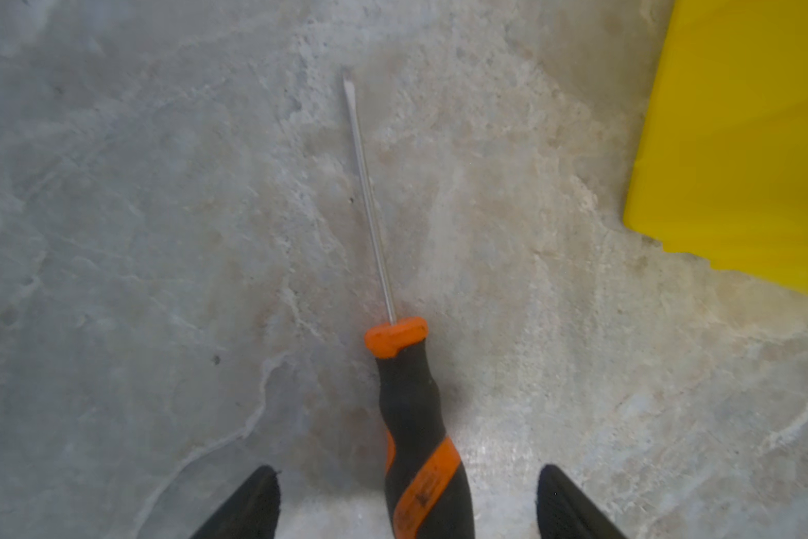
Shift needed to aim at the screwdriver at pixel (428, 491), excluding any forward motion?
right 0.6 centimeters; down 0.4 centimeters

